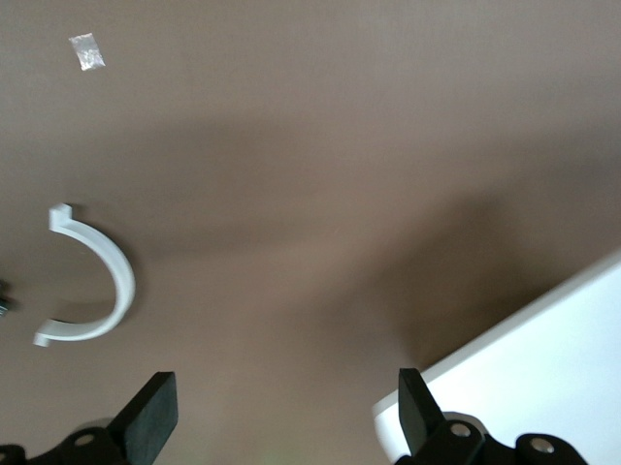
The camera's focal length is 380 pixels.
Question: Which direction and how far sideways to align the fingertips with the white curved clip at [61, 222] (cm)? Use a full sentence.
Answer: I need to move sideways to line up with the white curved clip at [61, 222], and the move is 28 cm left.

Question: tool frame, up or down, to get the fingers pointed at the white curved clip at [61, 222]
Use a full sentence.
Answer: To aim directly at the white curved clip at [61, 222], the end effector must shift, in its own frame, up.

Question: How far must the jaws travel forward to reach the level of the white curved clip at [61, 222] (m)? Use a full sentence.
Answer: In the gripper's forward direction, the gap from the tips to the white curved clip at [61, 222] measures 0.26 m.

